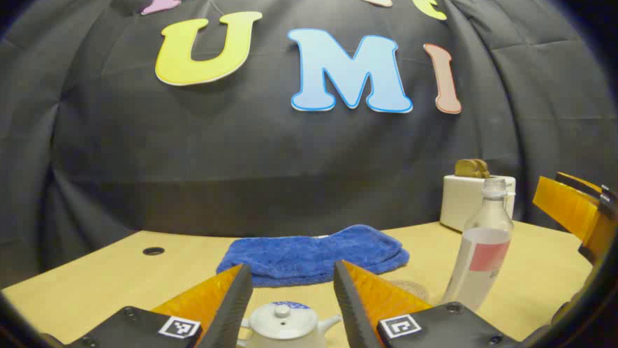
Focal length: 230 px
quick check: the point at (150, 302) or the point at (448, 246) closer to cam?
point at (150, 302)
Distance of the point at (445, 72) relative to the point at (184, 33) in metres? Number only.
0.964
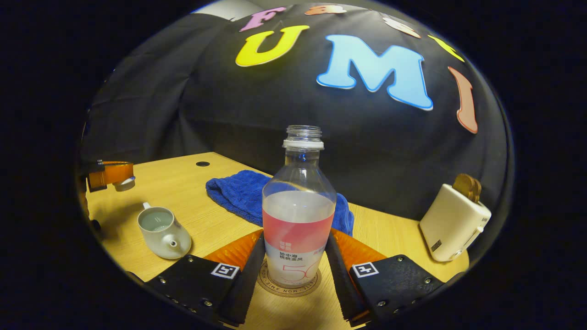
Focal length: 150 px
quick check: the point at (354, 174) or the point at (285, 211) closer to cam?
point at (285, 211)
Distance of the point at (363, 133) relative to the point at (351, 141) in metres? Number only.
0.045
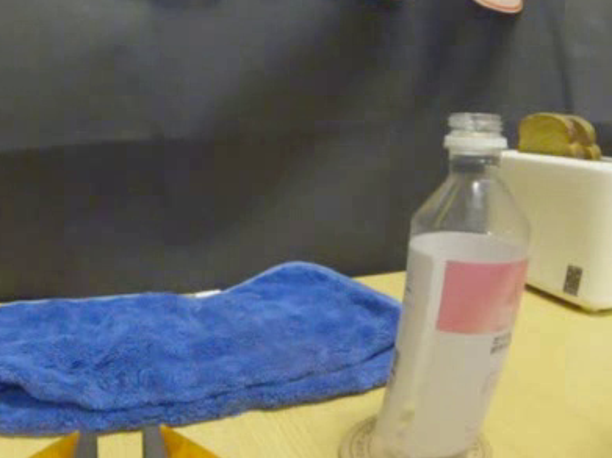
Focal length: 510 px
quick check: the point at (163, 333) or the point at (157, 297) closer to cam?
point at (163, 333)
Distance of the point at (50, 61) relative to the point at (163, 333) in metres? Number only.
0.337
